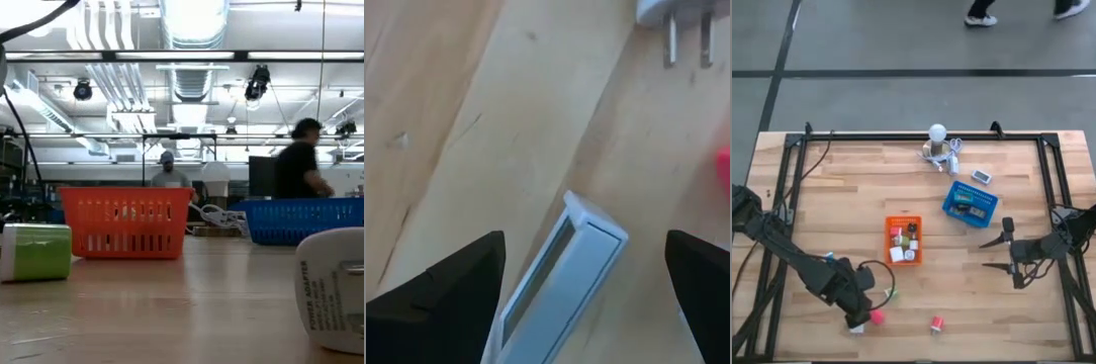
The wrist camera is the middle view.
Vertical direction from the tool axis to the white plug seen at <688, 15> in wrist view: Up.
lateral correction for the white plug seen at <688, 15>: Right 3.1 centimeters.
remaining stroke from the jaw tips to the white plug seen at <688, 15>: 2.0 centimeters.
